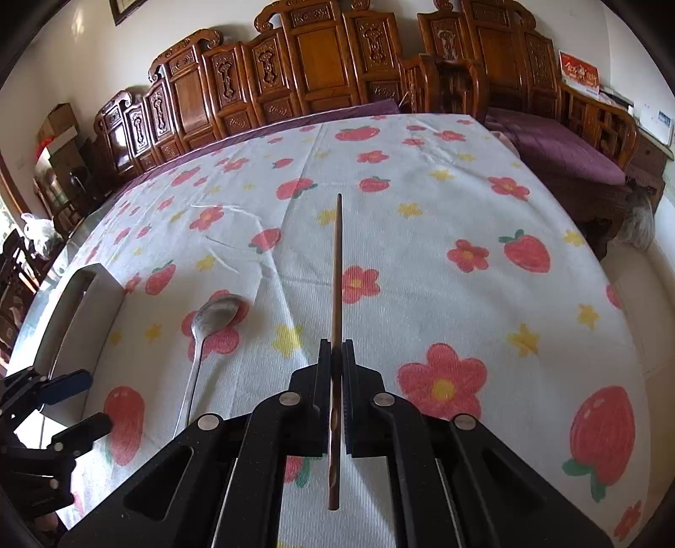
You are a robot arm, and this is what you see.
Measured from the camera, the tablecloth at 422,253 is 0.202m away.
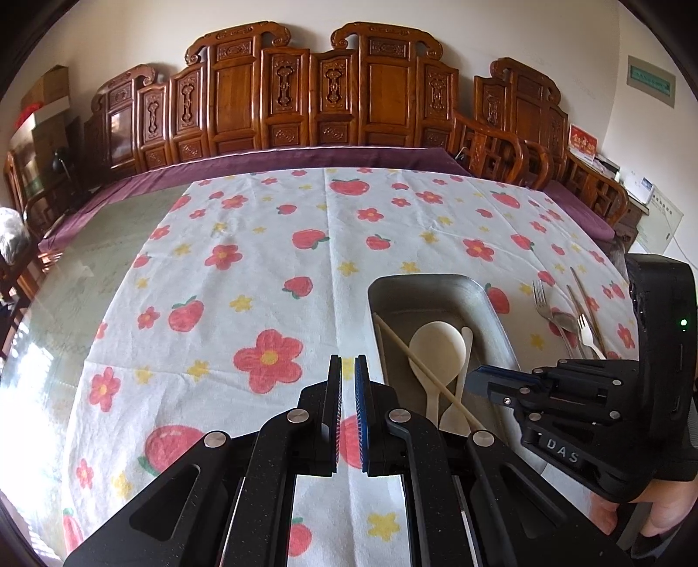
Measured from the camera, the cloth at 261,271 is 0.330m away.
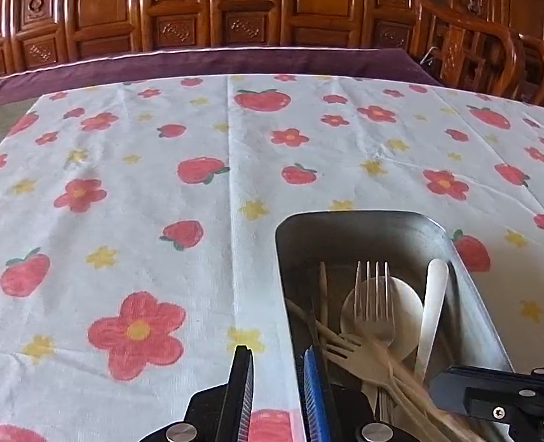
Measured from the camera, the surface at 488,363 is 0.193m away.
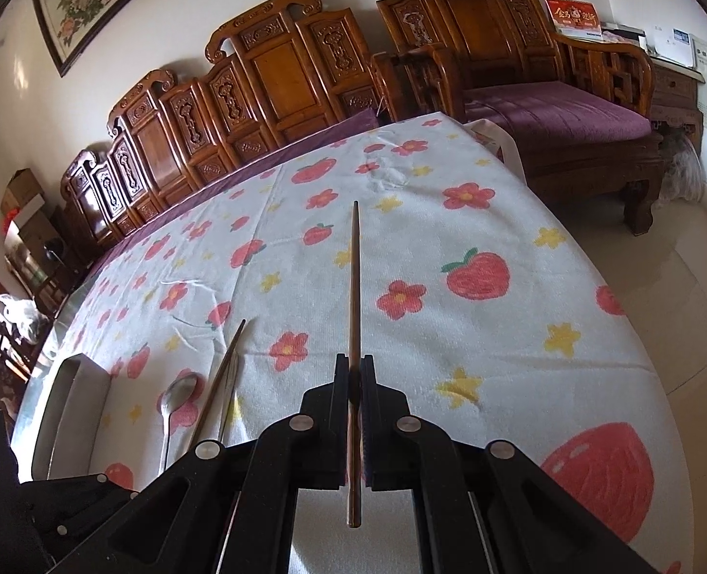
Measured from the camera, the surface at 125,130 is 1.030m away.
